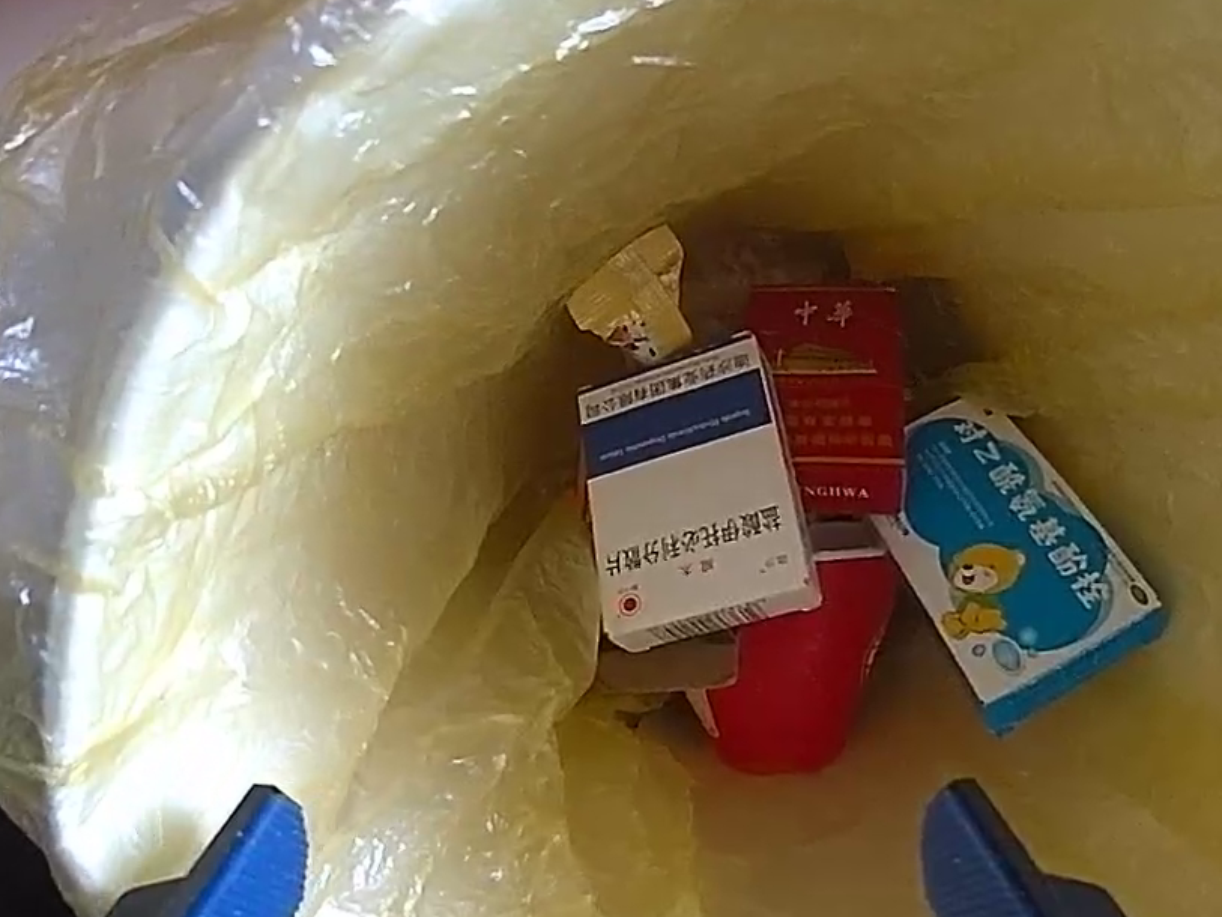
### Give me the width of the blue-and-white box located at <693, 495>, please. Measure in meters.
Probably around 0.060 m.

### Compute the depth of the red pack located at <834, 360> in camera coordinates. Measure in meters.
Approximately 0.287 m.

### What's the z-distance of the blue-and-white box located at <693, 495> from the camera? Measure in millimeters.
Roughly 266 mm.

